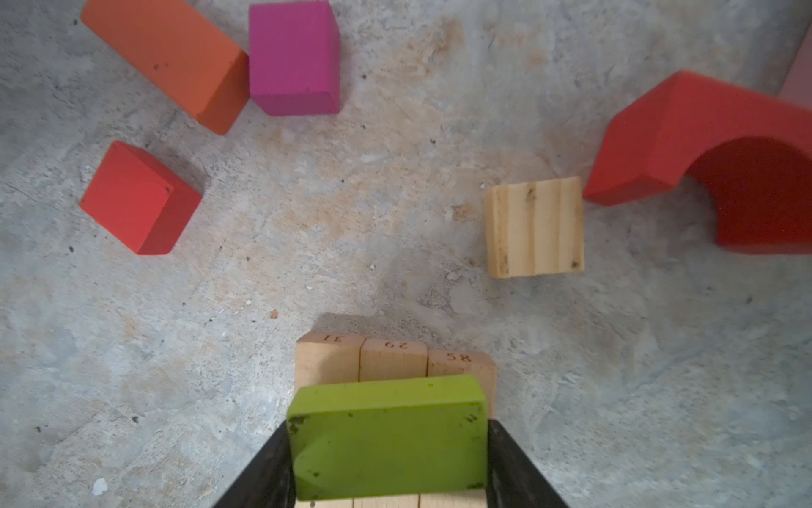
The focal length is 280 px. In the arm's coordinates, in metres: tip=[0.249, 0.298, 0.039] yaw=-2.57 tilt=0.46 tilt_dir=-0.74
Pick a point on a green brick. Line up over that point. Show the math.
Green brick: at (382, 438)
Where the gripper would land: (388, 436)
Gap right in the image ~ -0.001 m
Gap up in the image ~ 0.006 m
Image right, in the arm's axes = (cos(yaw), sin(yaw)) = (cos(-2.57), sin(-2.57)) = (-0.841, -0.541)
Image up, in the arm's axes = (-sin(yaw), cos(yaw)) = (0.541, -0.841)
Move = gap right * image right + gap up * image up = -0.001 * (-0.841, -0.541) + 0.006 * (0.541, -0.841) = (0.004, -0.005) m
Target = tip + move = (0.249, 0.298) + (0.004, -0.005) = (0.253, 0.293) m
Distance to move = sqrt(0.004**2 + (-0.005)**2) = 0.006 m
Already lined up (within 0.02 m)? 0.006 < 0.02, so yes
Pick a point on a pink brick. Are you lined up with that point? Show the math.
Pink brick: at (294, 39)
Where the gripper would land: (388, 436)
Gap right in the image ~ -0.033 m
Gap up in the image ~ 0.127 m
Image right, in the arm's axes = (cos(yaw), sin(yaw)) = (cos(-2.57), sin(-2.57)) = (-0.841, -0.541)
Image up, in the arm's axes = (-sin(yaw), cos(yaw)) = (0.541, -0.841)
Move = gap right * image right + gap up * image up = -0.033 * (-0.841, -0.541) + 0.127 * (0.541, -0.841) = (0.096, -0.089) m
Target = tip + move = (0.249, 0.298) + (0.096, -0.089) = (0.345, 0.209) m
Distance to move = sqrt(0.096**2 + (-0.089)**2) = 0.131 m
Lined up (within 0.02 m)? 0.131 >= 0.02, so no
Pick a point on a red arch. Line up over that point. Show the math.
Red arch: at (703, 128)
Where the gripper would land: (388, 436)
Gap right in the image ~ 0.087 m
Gap up in the image ~ 0.087 m
Image right, in the arm's axes = (cos(yaw), sin(yaw)) = (cos(-2.57), sin(-2.57)) = (-0.841, -0.541)
Image up, in the arm's axes = (-sin(yaw), cos(yaw)) = (0.541, -0.841)
Move = gap right * image right + gap up * image up = 0.087 * (-0.841, -0.541) + 0.087 * (0.541, -0.841) = (-0.026, -0.120) m
Target = tip + move = (0.249, 0.298) + (-0.026, -0.120) = (0.223, 0.178) m
Distance to move = sqrt((-0.026)**2 + (-0.120)**2) = 0.123 m
Already lined up (within 0.02 m)? 0.123 >= 0.02, so no
